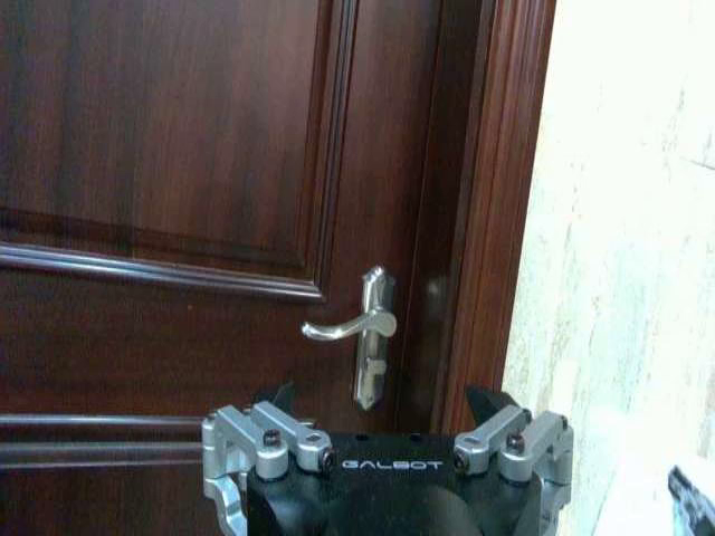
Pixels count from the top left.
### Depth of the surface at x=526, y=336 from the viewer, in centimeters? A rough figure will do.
45 cm

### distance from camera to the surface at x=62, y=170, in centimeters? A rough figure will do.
38 cm

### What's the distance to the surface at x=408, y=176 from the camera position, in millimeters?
487 mm

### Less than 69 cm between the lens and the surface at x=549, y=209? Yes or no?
yes

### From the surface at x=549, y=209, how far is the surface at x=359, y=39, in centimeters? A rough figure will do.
28 cm

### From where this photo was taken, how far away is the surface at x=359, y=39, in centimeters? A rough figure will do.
45 cm

